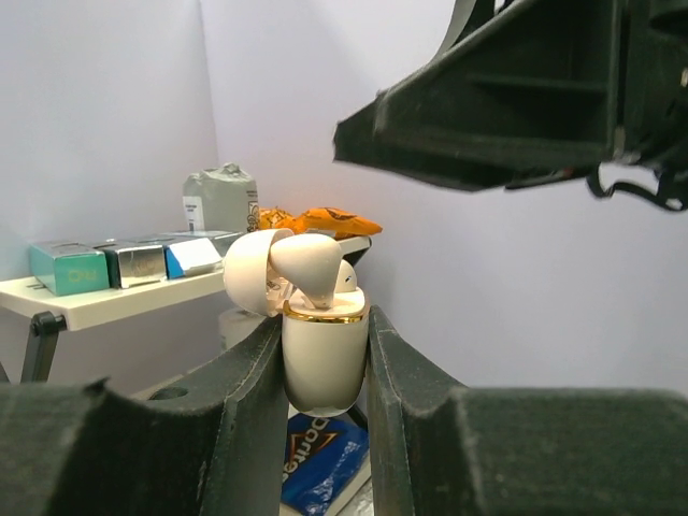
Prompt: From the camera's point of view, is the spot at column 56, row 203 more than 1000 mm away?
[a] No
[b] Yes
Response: a

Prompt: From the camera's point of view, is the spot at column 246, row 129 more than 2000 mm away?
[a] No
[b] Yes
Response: a

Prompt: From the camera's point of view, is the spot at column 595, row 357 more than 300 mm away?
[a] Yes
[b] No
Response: a

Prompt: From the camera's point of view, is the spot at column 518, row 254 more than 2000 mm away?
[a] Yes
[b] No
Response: b

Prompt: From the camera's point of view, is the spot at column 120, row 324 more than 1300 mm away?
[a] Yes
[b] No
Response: b

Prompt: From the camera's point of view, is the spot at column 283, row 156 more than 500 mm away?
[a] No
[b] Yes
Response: b

